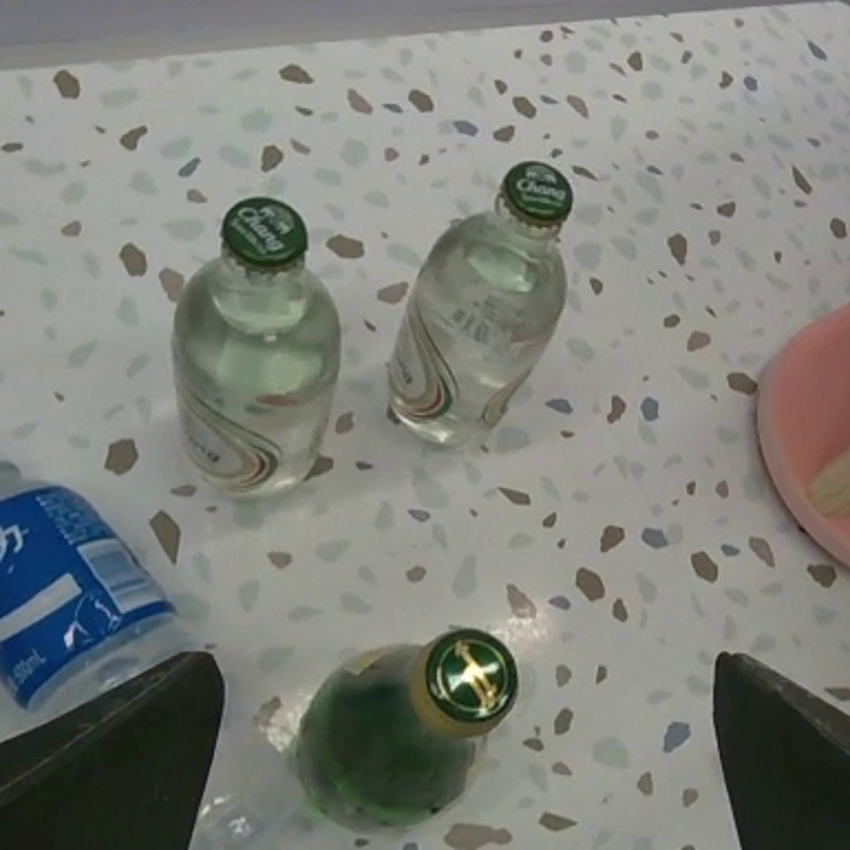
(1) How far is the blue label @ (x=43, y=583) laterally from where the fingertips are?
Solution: Estimate: 165 mm to the left.
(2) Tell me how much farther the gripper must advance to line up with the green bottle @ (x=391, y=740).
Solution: About 48 mm, forward only.
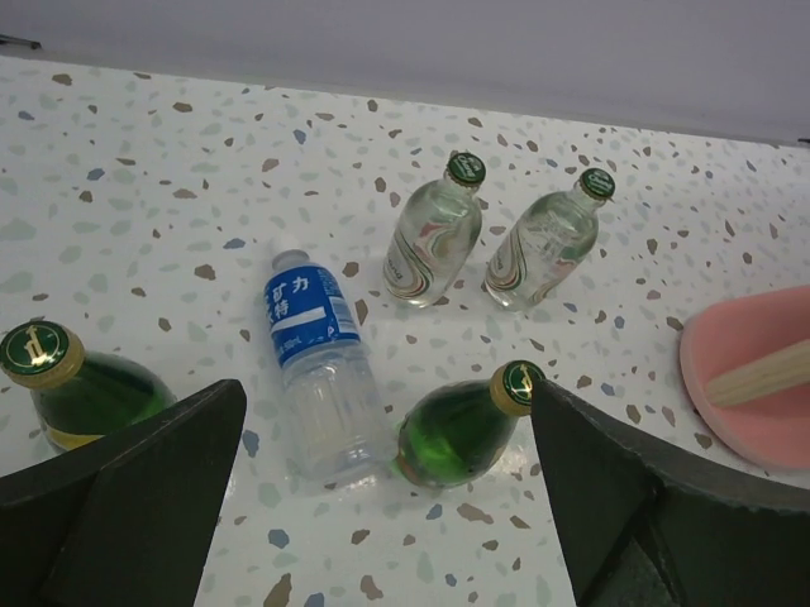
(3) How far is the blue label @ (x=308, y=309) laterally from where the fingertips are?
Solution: Estimate: 71 mm to the left.
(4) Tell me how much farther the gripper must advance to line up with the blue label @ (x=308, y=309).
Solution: About 171 mm, forward only.
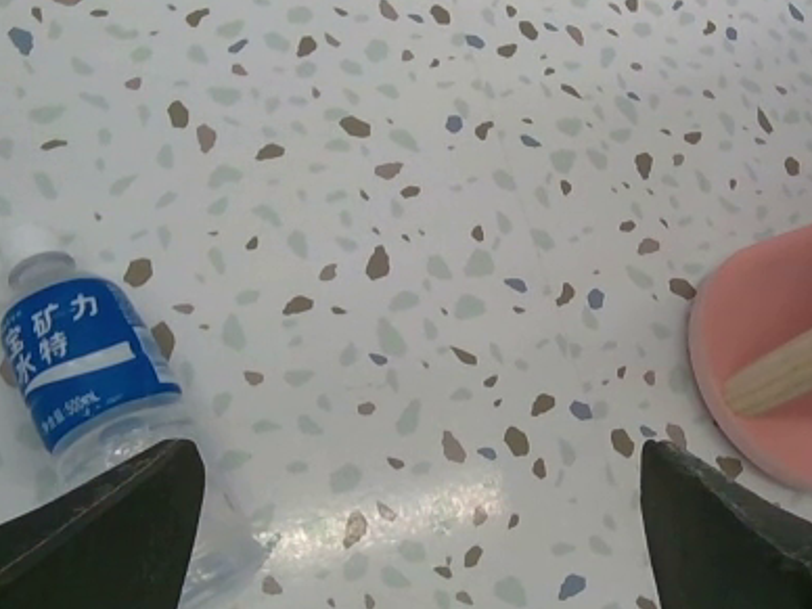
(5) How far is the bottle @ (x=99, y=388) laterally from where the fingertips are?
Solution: Estimate: 157 mm to the left.
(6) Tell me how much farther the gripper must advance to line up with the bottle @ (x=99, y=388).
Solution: About 145 mm, forward only.
